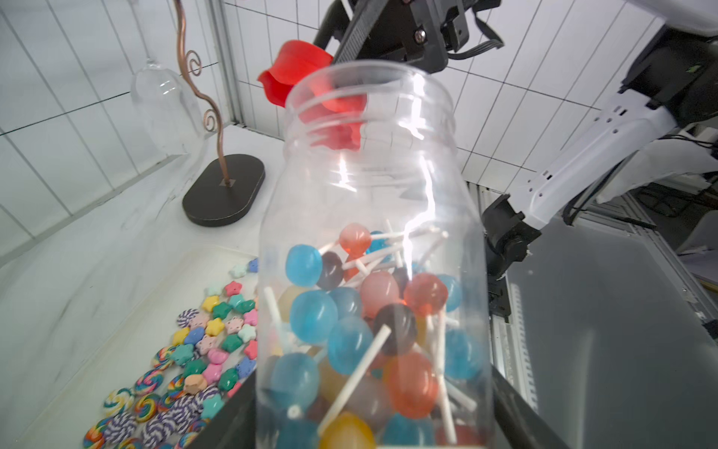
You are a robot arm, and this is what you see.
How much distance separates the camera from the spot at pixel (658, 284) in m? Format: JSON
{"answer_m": 0.59}
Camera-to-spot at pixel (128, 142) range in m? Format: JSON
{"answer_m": 0.52}
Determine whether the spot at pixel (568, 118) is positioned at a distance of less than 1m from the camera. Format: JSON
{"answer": true}
